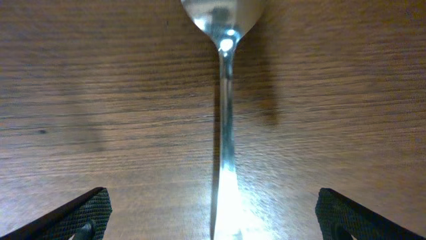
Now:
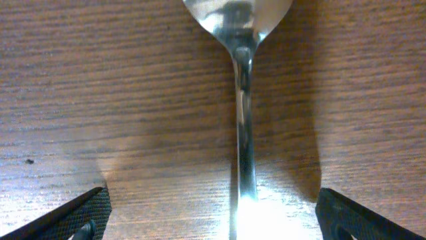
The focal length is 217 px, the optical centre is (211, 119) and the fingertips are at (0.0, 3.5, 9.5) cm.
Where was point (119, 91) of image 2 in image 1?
[125, 73]
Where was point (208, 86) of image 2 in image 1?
[197, 72]
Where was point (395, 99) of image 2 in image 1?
[339, 88]
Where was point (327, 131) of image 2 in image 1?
[288, 111]
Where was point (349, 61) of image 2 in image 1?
[306, 57]
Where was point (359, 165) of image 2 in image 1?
[312, 138]
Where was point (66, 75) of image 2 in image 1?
[78, 58]
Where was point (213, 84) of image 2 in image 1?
[202, 70]
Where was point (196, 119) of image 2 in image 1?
[187, 97]
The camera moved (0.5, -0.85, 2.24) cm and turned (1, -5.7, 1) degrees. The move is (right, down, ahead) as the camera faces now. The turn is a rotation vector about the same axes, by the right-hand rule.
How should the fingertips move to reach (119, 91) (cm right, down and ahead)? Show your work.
Match in image 1: (125, 73)
Lens distortion: small
With the camera's turn undone = (125, 73) rotated by (-1, 5.7, -1) degrees = (149, 80)
Shift in x = 149 - 119 = 30 px
Pixels from centre = 149 - 211 = -62 px
Depth = (focal length × move right - pixels from centre × move ahead) / shift = (217 × 0.5 - (-62) × 2.24) / 30 = (108.5 - (-138.88)) / 30 = 247.38 / 30 = 8.2 cm
Right of the camera = (x - centre x) × depth / focal length = (119 - 211) × 8.2 / 217 = -3.5 cm
Down from the camera = (y - centre y) × depth / focal length = (91 - 119) × 8.2 / 217 = -1.1 cm
From the fingertips = (right, down, depth) - fingertips = (-3.5, -1.1, 8.2) - (0.0, 3.5, 9.5) = (-3.5, -4.6, -1.3) cm
Between the fingers? no
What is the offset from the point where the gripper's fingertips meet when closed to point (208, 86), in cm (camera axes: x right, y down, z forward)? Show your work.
Match in image 1: (197, 72)
Lens distortion: small
With the camera's turn undone = (197, 72) rotated by (-1, 5.7, -1) degrees = (218, 76)
Shift in x = 218 - 208 = 10 px
Pixels from centre = 218 - 211 = 7 px
Depth = (focal length × move right - pixels from centre × move ahead) / shift = (217 × 0.5 - 7 × 2.24) / 10 = (108.5 - 15.68) / 10 = 92.82 / 10 = 9.3 cm
Right of the camera = (x - centre x) × depth / focal length = (208 - 211) × 9.3 / 217 = -0.1 cm
Down from the camera = (y - centre y) × depth / focal length = (86 - 119) × 9.3 / 217 = -1.4 cm
From the fingertips = (right, down, depth) - fingertips = (-0.1, -1.4, 9.3) - (0.0, 3.5, 9.5) = (-0.1, -4.9, -0.2) cm
Between the fingers? no
